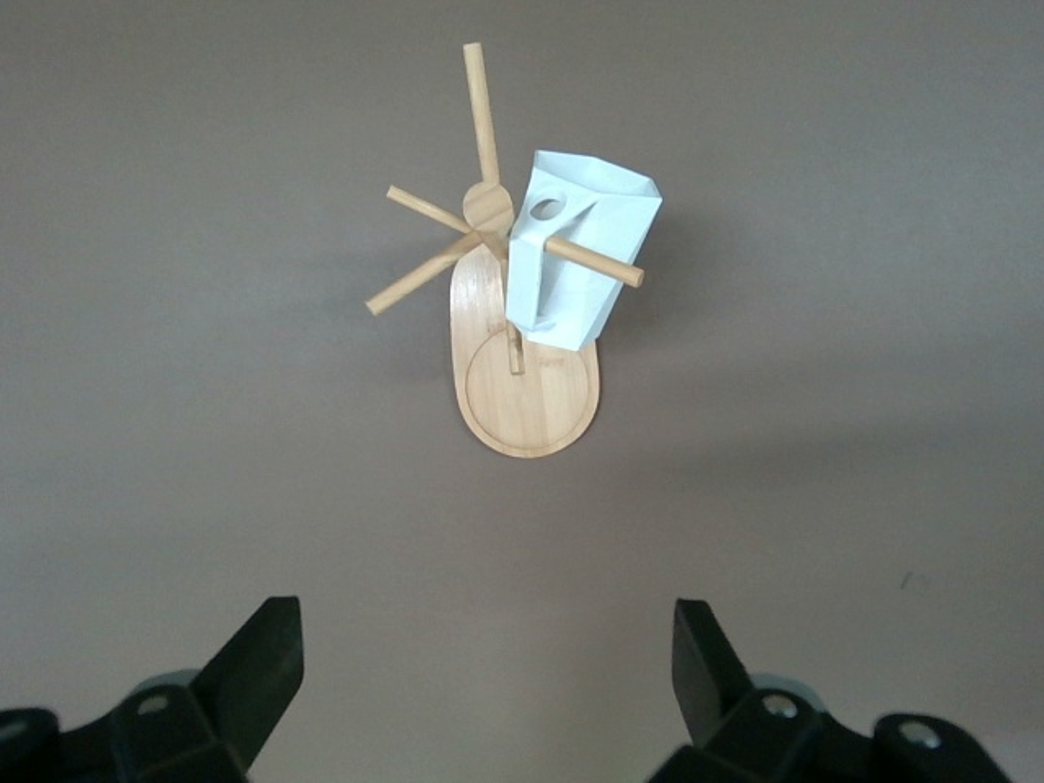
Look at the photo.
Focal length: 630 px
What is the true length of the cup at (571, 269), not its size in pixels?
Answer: About 11.6 cm.
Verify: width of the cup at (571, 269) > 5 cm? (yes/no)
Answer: Yes
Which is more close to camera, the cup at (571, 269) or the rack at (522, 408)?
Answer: Should be the cup.
